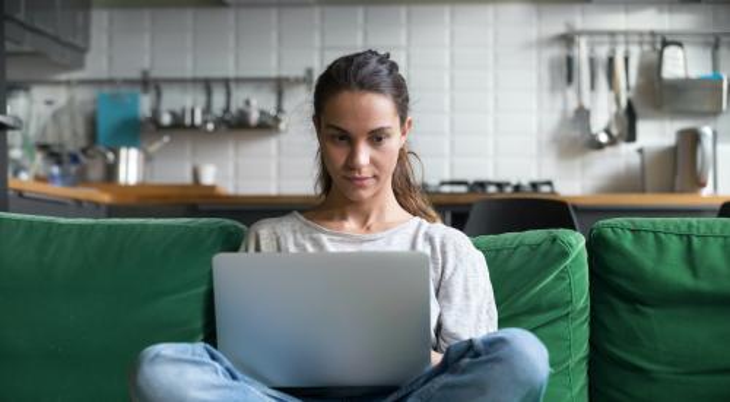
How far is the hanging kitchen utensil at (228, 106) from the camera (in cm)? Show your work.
Endpoints: (228, 79), (227, 127)
True size ≈ 23.1 cm
Apparent size = √((228 − 227)² + (127 − 79)²) = 48 px
Focal length ≈ 970 px
Depth = focal length × true size / apparent size = 970 × 23.1 / 48 = 466.8 cm
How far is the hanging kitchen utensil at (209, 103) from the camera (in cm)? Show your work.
Endpoints: (207, 80), (210, 131)
True size ≈ 24.7 cm
Apparent size = √((210 − 207)² + (131 − 80)²) = 51 px
Depth = focal length × true size / apparent size = 970 × 24.7 / 51 = 469.8 cm
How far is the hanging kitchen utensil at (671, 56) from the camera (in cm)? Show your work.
Endpoints: (672, 40), (672, 78)
True size ≈ 18.0 cm
Apparent size = 78 − 40 = 38 px
Depth = focal length × true size / apparent size = 970 × 18.0 / 38 = 459.5 cm
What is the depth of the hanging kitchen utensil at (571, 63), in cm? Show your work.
Endpoints: (571, 45), (570, 85)
True size ≈ 19.1 cm
Apparent size = √((571 − 570)² + (85 − 45)²) = 40 px
Depth = focal length × true size / apparent size = 970 × 19.1 / 40 = 463.2 cm
